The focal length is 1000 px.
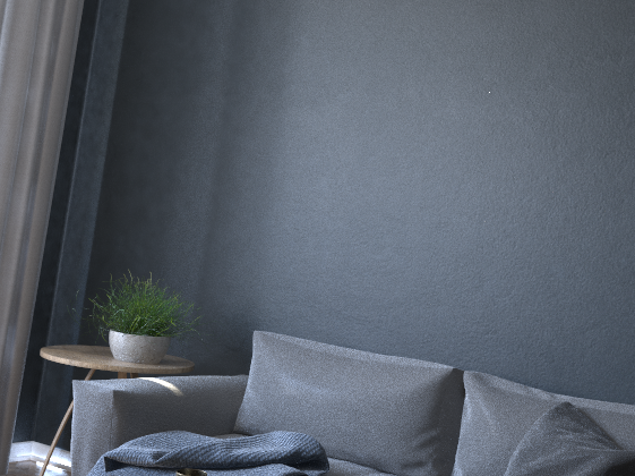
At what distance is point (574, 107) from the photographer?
3.50 m

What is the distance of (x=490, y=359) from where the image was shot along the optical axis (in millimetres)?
3608

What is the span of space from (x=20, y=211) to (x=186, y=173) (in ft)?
2.31

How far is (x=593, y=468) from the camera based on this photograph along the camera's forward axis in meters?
2.65

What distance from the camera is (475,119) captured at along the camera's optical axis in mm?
3720

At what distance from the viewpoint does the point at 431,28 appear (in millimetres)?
3857

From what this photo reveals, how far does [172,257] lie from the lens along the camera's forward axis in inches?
177

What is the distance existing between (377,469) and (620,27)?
5.74 feet

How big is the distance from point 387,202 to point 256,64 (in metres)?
0.92

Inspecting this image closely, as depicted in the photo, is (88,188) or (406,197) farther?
(88,188)

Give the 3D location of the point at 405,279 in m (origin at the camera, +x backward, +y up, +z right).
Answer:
(-3.83, -0.16, 0.34)

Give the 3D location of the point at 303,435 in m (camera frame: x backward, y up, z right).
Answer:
(-3.25, -0.63, -0.04)

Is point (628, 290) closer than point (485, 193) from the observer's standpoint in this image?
Yes

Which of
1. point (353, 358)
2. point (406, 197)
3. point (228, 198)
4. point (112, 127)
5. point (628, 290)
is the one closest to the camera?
point (628, 290)

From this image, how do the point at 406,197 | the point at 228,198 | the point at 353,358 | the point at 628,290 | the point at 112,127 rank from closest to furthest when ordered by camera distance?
the point at 628,290, the point at 353,358, the point at 406,197, the point at 228,198, the point at 112,127

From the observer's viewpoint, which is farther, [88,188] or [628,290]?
[88,188]

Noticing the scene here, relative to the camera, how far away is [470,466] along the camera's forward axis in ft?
10.5

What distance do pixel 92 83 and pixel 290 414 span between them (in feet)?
6.92

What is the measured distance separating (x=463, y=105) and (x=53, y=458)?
8.27 feet

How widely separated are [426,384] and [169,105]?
6.33 ft

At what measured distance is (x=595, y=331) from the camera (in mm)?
3397

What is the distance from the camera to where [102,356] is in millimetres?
4034

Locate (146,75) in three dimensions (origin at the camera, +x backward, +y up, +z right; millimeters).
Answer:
(-4677, 750, -784)
